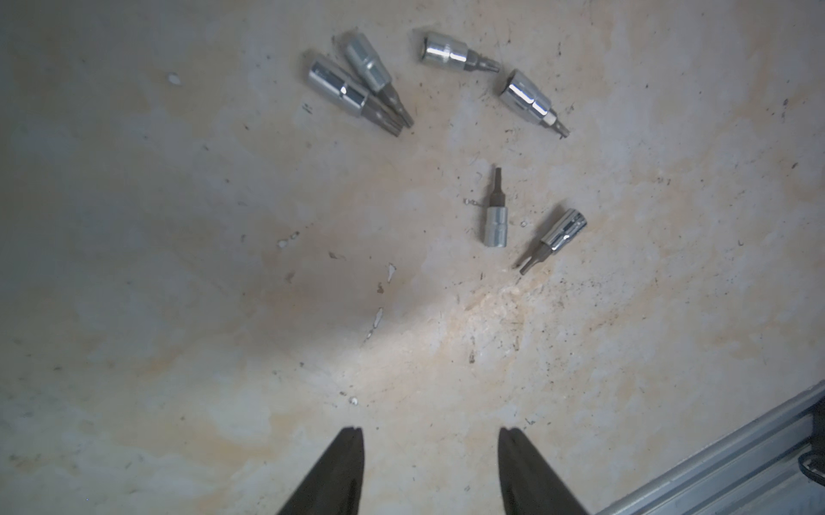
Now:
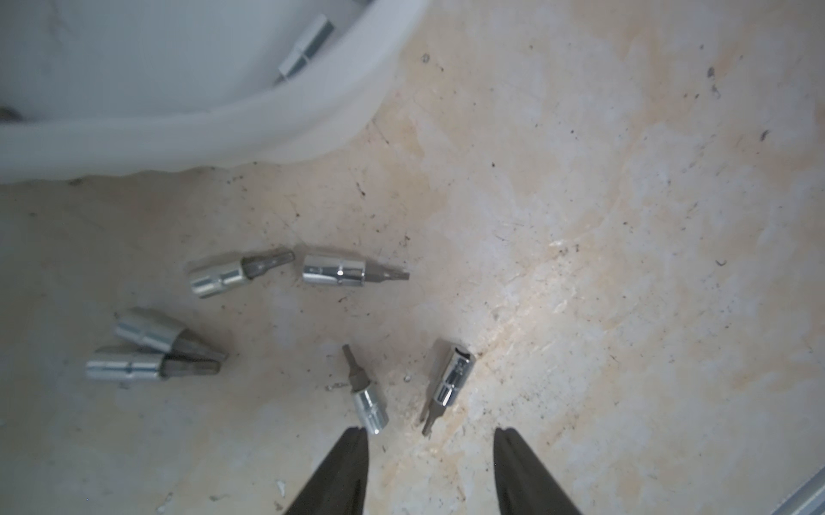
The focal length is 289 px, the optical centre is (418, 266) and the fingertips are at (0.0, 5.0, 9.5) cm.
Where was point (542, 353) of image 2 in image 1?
[616, 252]
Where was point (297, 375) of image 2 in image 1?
[448, 177]
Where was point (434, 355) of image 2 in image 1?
[548, 215]
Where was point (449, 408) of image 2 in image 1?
[545, 261]
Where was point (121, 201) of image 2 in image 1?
out of view
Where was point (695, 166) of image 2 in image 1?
[753, 163]
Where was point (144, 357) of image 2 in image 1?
[355, 86]
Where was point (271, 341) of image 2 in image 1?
[442, 136]
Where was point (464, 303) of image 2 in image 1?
[585, 183]
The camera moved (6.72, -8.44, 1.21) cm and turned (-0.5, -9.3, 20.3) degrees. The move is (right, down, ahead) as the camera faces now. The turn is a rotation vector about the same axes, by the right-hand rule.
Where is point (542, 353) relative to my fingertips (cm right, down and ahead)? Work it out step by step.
Match in image 1: (616, 252)
Lens distortion: small
Corrected for the turn = (616, 252) rotated by (0.5, 9.3, -20.3) degrees = (673, 161)
Parallax in y = 161 - 353 = -192 px
Pixels from centre = 161 - 266 = -105 px
Depth = (focal length * move down - pixels from centre * move ahead) / parallax = (289 * (-8.44) - (-105) * 1.21) / (-192) = (-2439.16 - (-127.05)) / (-192) = -2312.11 / (-192) = 12.0 cm
Right of the camera ~ 5.1 cm
Down from the camera ~ 3.4 cm
Offset = (right, down, depth) - fingertips = (5.1, 3.4, 12.0) - (0.0, 5.0, 9.5) = (5.1, -1.6, 2.5) cm
Between the fingers? no
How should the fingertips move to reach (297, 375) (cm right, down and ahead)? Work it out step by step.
Match in image 1: (448, 177)
Lens distortion: small
Corrected for the turn = (448, 177) rotated by (0.5, 9.3, -20.3) degrees = (461, 159)
Parallax in y = 159 - 375 = -216 px
Pixels from centre = 159 - 266 = -107 px
Depth = (focal length * move down - pixels from centre * move ahead) / parallax = (289 * (-8.44) - (-107) * 1.21) / (-216) = (-2439.16 - (-129.47)) / (-216) = -2309.69 / (-216) = 10.7 cm
Right of the camera ~ -4.5 cm
Down from the camera ~ 3.8 cm
Offset = (right, down, depth) - fingertips = (-4.5, 3.8, 10.7) - (0.0, 5.0, 9.5) = (-4.5, -1.2, 1.2) cm
Between the fingers? no
